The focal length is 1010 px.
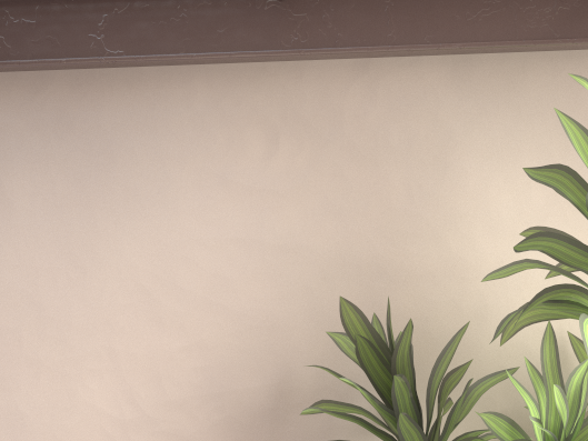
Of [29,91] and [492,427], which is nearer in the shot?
[492,427]

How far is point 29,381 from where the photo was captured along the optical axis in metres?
2.75

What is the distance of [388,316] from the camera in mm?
2473

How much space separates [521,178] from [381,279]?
1.48 feet

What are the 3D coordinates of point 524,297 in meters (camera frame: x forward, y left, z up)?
(2.75, -0.62, -0.21)

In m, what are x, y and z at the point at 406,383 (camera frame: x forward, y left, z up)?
(2.25, -0.25, -0.36)

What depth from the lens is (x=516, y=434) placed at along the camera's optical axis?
2083mm

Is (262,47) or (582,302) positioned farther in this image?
(262,47)

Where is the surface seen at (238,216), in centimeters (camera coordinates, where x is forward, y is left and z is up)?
(279, 15, 1)

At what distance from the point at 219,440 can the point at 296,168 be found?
76 centimetres

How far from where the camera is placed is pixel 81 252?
279 cm

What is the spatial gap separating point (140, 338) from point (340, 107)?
819mm

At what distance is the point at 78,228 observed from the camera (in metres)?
2.80

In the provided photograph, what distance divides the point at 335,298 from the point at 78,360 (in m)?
0.73

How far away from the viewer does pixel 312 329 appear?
2750 millimetres

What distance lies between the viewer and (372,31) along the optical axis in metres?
2.83

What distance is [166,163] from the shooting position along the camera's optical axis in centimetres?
282

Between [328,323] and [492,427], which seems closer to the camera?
[492,427]

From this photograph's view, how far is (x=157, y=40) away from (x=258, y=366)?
2.97 ft

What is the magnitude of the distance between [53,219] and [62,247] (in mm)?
79

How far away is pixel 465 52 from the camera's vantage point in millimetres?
2821
